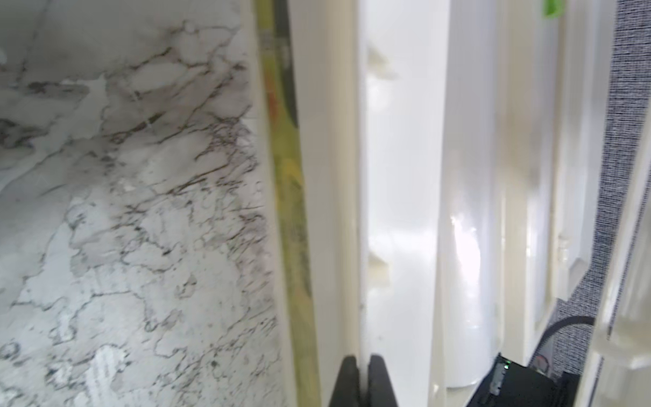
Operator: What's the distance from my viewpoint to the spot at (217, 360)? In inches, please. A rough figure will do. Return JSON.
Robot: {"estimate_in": 7}
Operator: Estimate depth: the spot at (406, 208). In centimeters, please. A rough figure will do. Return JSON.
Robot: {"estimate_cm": 9}
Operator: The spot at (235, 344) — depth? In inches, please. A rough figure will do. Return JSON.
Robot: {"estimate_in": 7}
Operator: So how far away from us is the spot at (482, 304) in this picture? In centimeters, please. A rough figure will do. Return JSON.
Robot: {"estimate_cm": 22}
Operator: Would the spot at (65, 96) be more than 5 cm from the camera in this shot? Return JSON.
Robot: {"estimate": true}
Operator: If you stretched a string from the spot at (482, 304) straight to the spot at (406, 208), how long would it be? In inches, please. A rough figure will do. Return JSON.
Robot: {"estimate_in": 6}
